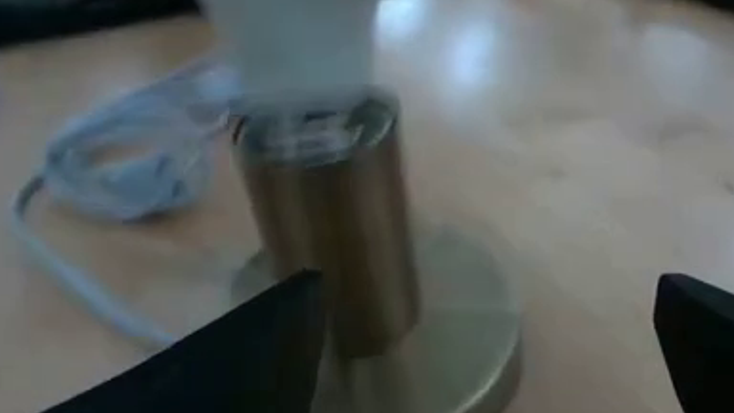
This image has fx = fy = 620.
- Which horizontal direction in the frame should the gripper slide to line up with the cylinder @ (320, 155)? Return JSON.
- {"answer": "left"}
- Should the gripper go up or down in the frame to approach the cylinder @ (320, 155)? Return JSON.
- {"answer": "up"}
